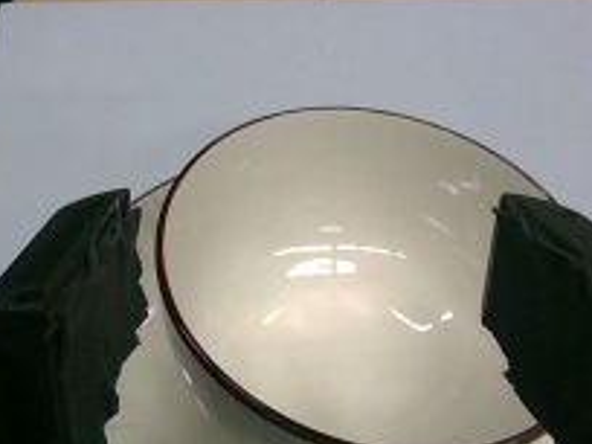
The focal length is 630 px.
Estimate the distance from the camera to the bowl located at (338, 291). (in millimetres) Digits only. 222
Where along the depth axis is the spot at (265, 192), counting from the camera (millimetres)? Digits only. 201
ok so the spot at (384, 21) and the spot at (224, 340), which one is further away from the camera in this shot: spot at (384, 21)
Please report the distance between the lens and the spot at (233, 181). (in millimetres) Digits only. 190
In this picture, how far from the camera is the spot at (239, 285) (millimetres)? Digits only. 209
